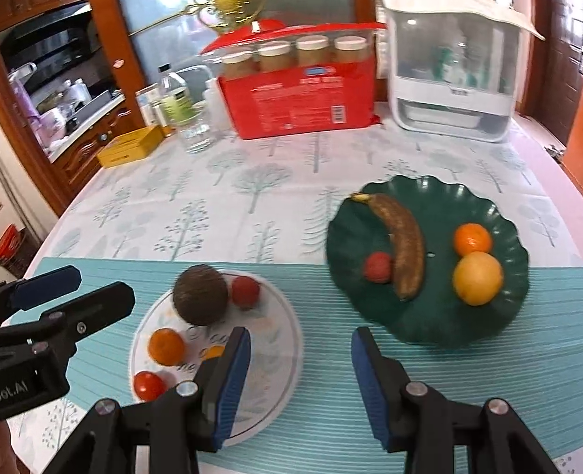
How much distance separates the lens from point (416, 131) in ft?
1.637

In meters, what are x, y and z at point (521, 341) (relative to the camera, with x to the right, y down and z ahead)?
(0.235, 0.102, 0.207)

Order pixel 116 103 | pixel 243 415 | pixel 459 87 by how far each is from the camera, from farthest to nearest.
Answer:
pixel 116 103, pixel 459 87, pixel 243 415

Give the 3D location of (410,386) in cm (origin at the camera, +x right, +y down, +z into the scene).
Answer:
(3.5, 4.4, 7.1)

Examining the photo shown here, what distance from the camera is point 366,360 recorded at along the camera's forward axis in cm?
9.1

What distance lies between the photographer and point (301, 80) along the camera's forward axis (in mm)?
454

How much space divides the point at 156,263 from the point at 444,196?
0.405m

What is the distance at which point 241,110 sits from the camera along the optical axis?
50.8 centimetres

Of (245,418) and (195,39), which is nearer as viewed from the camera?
(245,418)

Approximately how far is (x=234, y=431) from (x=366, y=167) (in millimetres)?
401

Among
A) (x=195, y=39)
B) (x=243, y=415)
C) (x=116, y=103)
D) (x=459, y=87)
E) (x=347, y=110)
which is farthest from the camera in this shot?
(x=116, y=103)

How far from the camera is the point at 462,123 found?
457 millimetres

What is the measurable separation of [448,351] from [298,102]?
46.6 centimetres

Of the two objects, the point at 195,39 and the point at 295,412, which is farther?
the point at 195,39

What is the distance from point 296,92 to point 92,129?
4.914 ft

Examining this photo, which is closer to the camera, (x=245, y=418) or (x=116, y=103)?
(x=245, y=418)

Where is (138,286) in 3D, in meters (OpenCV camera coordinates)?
(-0.208, 0.064, 0.345)

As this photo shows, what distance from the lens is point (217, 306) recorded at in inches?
10.40

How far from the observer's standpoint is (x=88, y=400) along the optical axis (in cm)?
23.6

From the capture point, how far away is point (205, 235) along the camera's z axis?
389mm

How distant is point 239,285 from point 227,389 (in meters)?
0.209

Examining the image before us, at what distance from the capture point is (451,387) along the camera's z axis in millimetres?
200

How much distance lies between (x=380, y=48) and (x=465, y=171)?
32.4 cm
